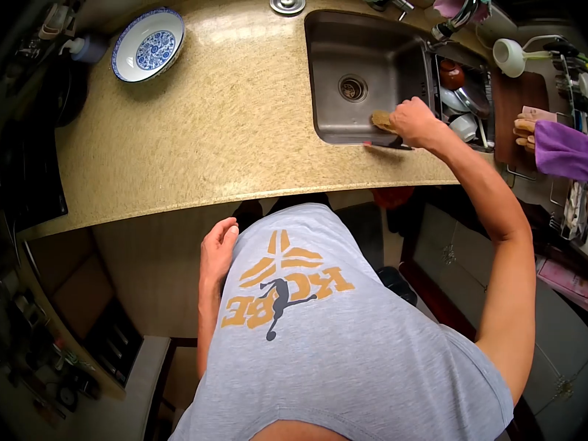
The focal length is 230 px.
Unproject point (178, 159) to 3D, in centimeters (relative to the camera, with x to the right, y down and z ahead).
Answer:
(-28.4, -15.2, 49.4)

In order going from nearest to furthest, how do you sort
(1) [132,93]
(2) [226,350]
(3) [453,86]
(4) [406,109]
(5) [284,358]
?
(5) [284,358] → (2) [226,350] → (4) [406,109] → (1) [132,93] → (3) [453,86]

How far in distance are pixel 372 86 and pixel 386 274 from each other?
1.227 meters

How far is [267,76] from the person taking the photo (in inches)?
17.47

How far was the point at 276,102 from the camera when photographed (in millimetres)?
471

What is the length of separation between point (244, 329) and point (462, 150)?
0.401 m

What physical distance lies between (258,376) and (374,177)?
0.524 meters

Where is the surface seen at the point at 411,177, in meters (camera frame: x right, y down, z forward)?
(0.330, -0.122, 0.570)

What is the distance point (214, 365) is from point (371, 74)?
0.931 m

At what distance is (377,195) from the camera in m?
1.132

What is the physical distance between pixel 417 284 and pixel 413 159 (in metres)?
1.198

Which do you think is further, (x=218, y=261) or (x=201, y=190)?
(x=201, y=190)

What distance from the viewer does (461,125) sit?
0.561m

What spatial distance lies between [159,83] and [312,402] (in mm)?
655

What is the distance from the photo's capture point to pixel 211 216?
1.283m

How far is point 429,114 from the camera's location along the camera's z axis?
0.979ft

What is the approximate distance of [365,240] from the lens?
1491 millimetres

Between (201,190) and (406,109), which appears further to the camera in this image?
(201,190)

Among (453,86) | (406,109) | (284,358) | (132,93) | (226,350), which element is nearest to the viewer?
(284,358)

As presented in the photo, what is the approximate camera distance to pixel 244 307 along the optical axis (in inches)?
11.58

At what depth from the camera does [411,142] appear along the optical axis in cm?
33.2

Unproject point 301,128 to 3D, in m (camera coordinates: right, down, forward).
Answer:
(0.019, -0.215, 0.500)

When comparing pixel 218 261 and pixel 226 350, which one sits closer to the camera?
pixel 226 350
